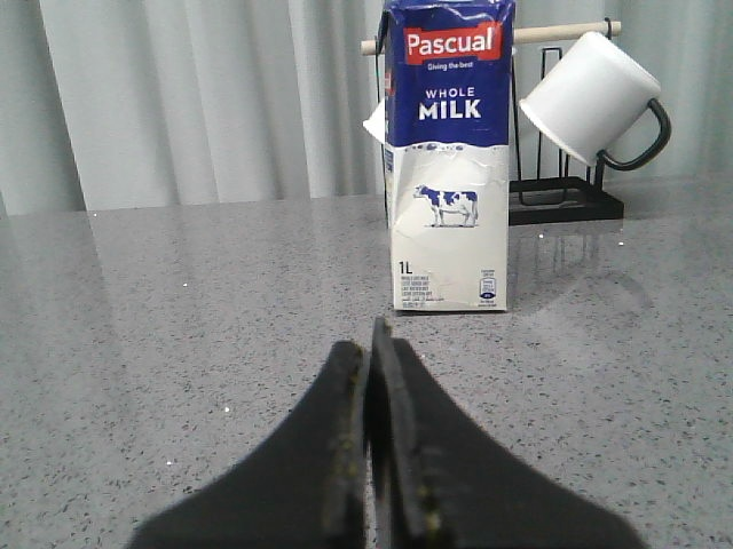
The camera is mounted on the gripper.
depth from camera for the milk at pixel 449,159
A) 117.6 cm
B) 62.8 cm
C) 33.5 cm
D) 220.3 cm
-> C)
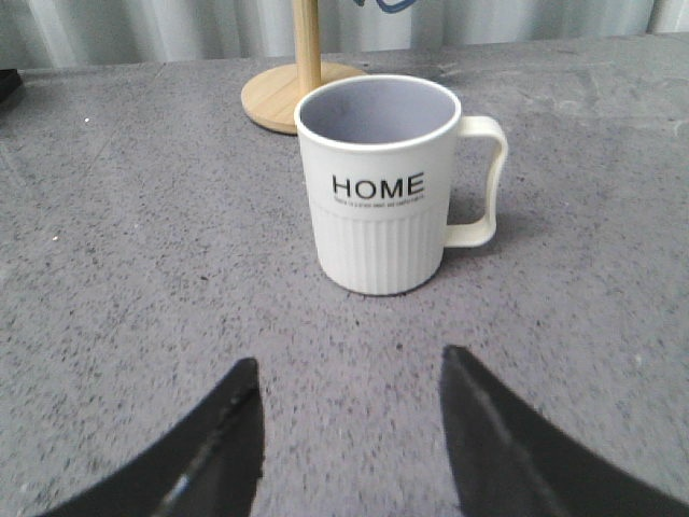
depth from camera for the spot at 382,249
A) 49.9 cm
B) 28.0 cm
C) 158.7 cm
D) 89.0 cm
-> B)
